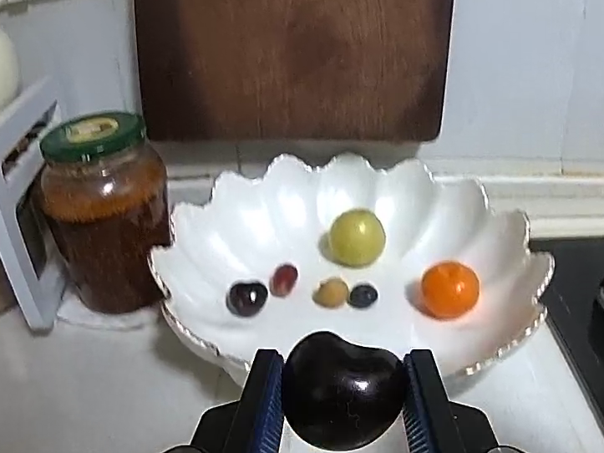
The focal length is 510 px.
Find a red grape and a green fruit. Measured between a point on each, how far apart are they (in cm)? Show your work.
Red grape: at (285, 279), depth: about 40.1 cm
Green fruit: at (357, 236), depth: about 42.1 cm
Gap across the image: about 6.6 cm
Depth gap = 42.1 - 40.1 = 2.0 cm
Total distance = sqrt(gap across the image^2 + depth gap^2) = sqrt(6.6^2 + 2.0^2) = 6.9 cm
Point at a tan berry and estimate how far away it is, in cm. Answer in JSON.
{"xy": [330, 292], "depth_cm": 38.7}
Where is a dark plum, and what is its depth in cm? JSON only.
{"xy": [343, 401], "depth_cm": 10.8}
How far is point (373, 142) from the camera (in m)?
0.490
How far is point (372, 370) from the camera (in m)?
0.112
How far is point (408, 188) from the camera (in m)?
0.474
